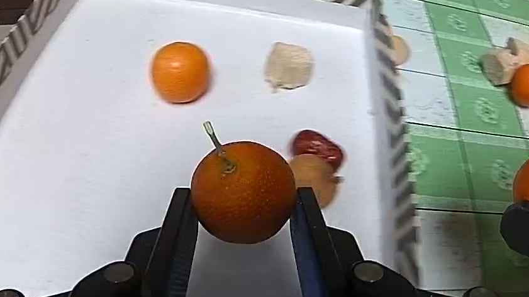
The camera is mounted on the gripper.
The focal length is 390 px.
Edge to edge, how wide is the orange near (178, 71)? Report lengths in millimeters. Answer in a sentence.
The orange near (178, 71) has a width of 32 mm.
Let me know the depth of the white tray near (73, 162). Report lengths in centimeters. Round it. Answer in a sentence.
The estimated depth of the white tray near (73, 162) from the camera is 19 cm.
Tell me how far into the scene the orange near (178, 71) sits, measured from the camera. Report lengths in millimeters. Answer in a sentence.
In this image, the depth of the orange near (178, 71) is roughly 202 mm.
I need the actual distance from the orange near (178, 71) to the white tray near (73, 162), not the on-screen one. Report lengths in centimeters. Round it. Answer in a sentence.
The straight-line distance between the orange near (178, 71) and the white tray near (73, 162) is 7 cm.
